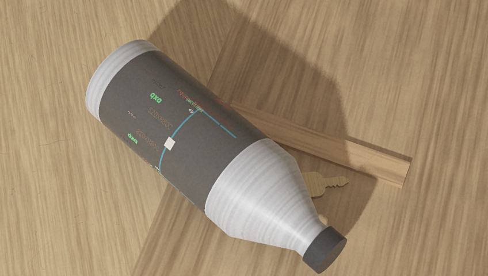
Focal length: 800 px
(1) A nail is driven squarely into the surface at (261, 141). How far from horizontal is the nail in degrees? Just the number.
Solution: 59
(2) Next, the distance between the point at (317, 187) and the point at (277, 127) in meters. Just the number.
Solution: 0.06
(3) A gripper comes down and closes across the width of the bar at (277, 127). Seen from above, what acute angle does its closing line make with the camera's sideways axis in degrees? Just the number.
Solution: 70
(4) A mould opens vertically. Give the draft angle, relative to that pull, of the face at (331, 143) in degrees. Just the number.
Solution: 90
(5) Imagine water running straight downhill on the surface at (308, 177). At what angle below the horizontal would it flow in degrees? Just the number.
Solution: 0
